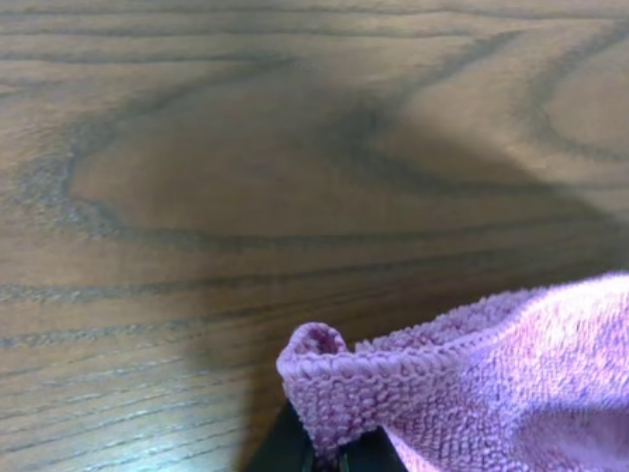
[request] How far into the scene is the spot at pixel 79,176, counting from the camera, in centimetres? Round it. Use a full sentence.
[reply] The spot at pixel 79,176 is at a depth of 17 cm.
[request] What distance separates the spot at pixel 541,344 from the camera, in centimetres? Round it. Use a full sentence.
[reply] As far as I can tell, the spot at pixel 541,344 is 20 cm from the camera.
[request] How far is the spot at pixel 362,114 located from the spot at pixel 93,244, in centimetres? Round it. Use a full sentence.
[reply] As the crow flies, the spot at pixel 362,114 to the spot at pixel 93,244 is 12 cm.
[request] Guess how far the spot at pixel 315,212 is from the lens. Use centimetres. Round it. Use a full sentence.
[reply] The spot at pixel 315,212 is at a depth of 18 cm.
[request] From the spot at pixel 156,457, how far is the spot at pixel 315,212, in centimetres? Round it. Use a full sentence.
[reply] Between the spot at pixel 156,457 and the spot at pixel 315,212, the distance is 11 cm.
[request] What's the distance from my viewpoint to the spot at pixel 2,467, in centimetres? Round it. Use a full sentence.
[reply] From where the picture was taken, the spot at pixel 2,467 is about 15 cm away.
